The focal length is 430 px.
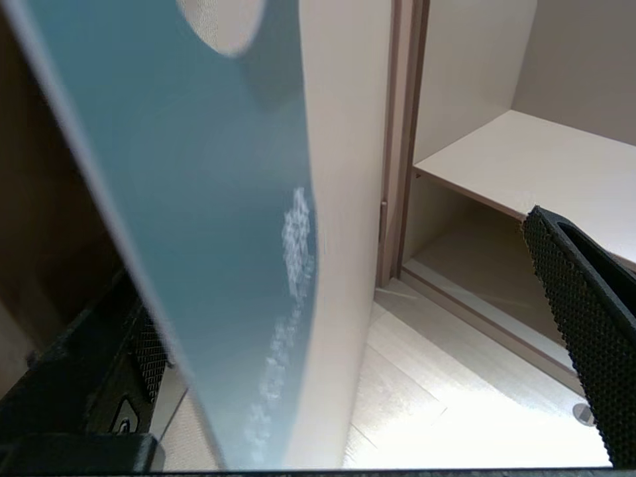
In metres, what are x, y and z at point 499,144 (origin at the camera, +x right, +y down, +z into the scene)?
(0.469, -0.244, 1.122)

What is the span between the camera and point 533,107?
1.215 m

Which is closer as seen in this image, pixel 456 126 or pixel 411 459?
pixel 411 459

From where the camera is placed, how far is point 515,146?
1113 mm

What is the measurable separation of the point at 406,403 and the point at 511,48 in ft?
3.045

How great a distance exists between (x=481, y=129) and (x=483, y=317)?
1.677 feet

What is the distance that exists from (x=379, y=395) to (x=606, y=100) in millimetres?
942

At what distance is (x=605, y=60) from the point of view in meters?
1.048

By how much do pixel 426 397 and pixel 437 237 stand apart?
51.3 cm

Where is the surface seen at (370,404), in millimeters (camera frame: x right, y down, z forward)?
(124, 400, 1034)

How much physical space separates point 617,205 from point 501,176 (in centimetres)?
24.8

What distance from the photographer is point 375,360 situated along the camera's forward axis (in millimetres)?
1124

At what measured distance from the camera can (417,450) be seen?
0.953 metres

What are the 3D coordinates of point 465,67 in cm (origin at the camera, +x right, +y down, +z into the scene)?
(34.1, -39.9, 100.7)

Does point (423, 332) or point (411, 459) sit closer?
point (411, 459)

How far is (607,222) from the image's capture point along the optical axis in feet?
2.898

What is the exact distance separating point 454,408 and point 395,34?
33.02 inches

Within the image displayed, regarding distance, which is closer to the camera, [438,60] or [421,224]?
[438,60]

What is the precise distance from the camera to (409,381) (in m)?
1.077

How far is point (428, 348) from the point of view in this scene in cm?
114.8

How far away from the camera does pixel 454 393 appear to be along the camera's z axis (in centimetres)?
105.1
